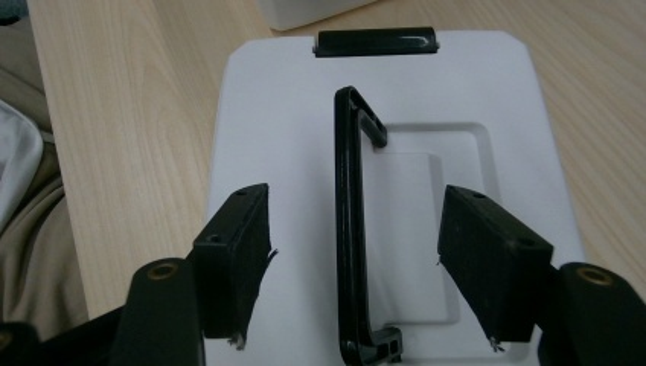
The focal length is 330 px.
> Along its longest axis, how long is the black latch?
2.7 inches
> The black latch: how wide?
0.6 inches
> What's the as-the-crow-flies distance from the white lid seen at column 282, row 115 to the black latch seen at column 375, row 41?
2.7 inches
> Let me know the depth of the white lid.
7.0 inches
